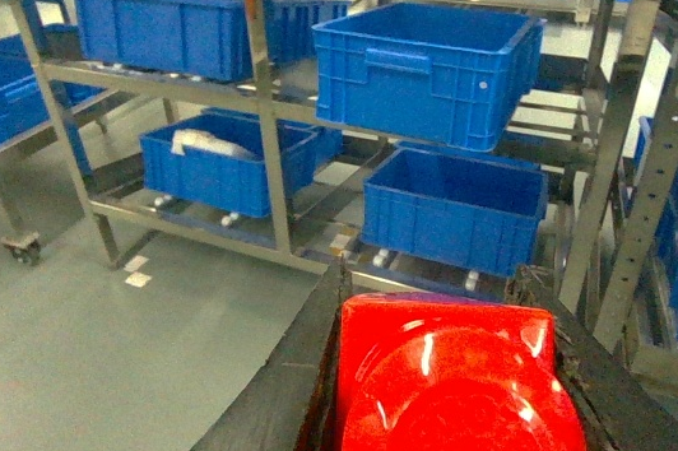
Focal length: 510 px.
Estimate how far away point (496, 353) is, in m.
0.065
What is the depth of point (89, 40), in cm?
122.9
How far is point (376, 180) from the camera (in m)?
1.313
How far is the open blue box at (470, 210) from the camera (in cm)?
117.0
